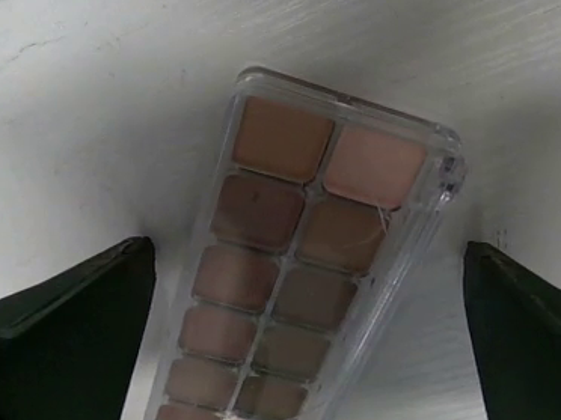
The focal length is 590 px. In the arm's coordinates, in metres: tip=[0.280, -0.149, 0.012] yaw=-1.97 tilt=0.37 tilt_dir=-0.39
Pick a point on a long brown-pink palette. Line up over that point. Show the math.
Long brown-pink palette: pixel (308, 309)
Where the gripper would land: (305, 252)
Offset right in the picture ≈ 0.001 m
Offset up in the picture ≈ -0.015 m
Picture right, in the arm's axes = (cos(yaw), sin(yaw)) = (cos(-1.97), sin(-1.97)) = (-0.389, -0.921)
Picture up, in the arm's axes = (-sin(yaw), cos(yaw)) = (0.921, -0.389)
Move = offset right × picture right + offset up × picture up = 0.001 × (-0.389, -0.921) + (-0.015) × (0.921, -0.389) = (-0.014, 0.005) m
New position = tip + move = (0.280, -0.149) + (-0.014, 0.005) = (0.266, -0.144) m
Length of the move = √((-0.014)² + 0.005²) = 0.015 m
Lined up to begin with (within 0.02 m)? 0.015 < 0.02, so yes
